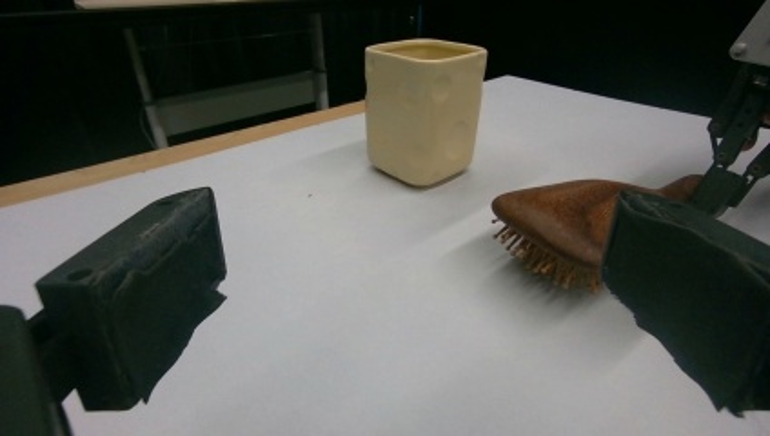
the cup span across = 9.8 centimeters
